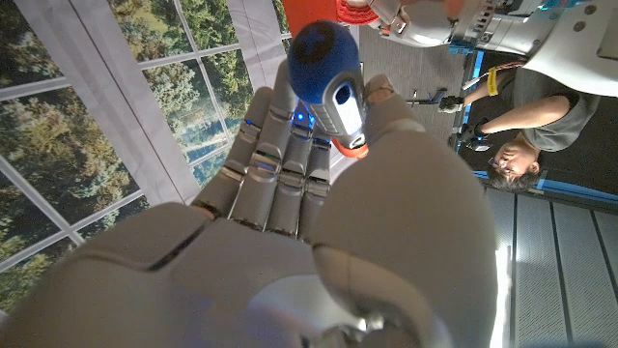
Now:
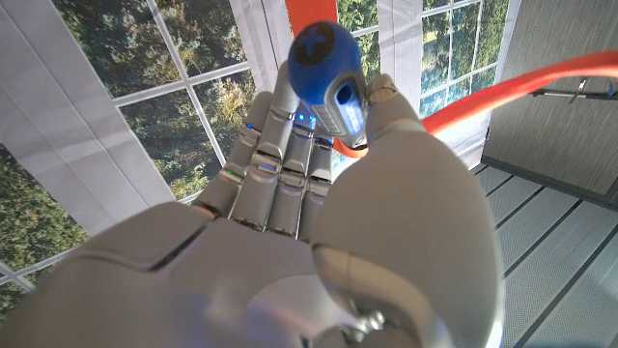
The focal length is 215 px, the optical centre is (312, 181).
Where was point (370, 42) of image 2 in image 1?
[234, 58]
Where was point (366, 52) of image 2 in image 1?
[232, 68]
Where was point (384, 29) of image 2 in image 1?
[246, 47]
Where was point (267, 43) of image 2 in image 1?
[95, 56]
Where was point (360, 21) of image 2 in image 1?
[218, 39]
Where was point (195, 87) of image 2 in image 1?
out of view
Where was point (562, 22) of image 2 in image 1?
[394, 50]
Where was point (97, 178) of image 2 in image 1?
out of view
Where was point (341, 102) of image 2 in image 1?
moved
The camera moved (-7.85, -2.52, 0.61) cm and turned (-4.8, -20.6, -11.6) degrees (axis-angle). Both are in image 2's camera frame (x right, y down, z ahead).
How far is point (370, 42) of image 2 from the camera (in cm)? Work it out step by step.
Match in image 1: (234, 58)
Lens distortion: small, but non-square pixels can throw off triangulation
Depth ≈ 52.6 cm
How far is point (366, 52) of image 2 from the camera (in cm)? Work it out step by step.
Match in image 1: (232, 68)
Lens distortion: small, but non-square pixels can throw off triangulation
Depth ≈ 53.1 cm
